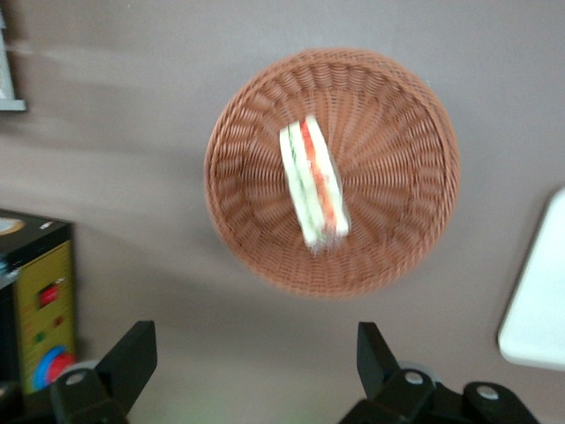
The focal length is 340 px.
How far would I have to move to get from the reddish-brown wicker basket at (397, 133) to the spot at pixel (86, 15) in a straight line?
40.3 centimetres
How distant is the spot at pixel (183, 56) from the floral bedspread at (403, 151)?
There isn't a floral bedspread in this view.
